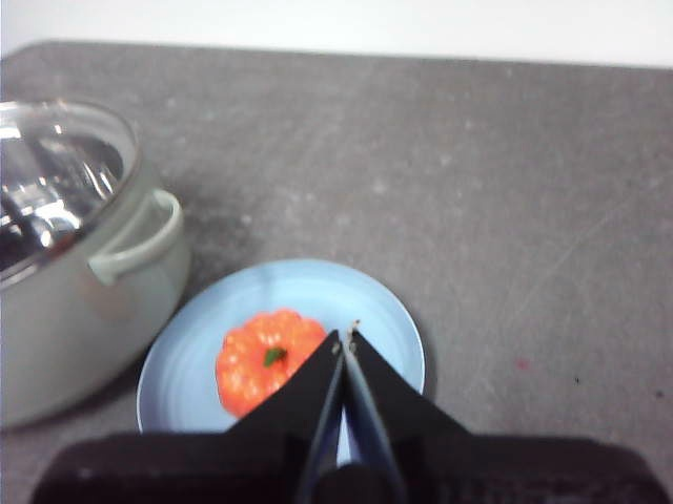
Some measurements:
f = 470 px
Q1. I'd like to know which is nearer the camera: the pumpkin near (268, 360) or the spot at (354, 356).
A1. The spot at (354, 356)

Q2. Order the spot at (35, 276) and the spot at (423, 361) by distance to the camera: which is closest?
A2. The spot at (35, 276)

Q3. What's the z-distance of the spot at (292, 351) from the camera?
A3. Around 30.5 cm

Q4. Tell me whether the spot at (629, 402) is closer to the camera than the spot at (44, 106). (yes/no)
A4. Yes

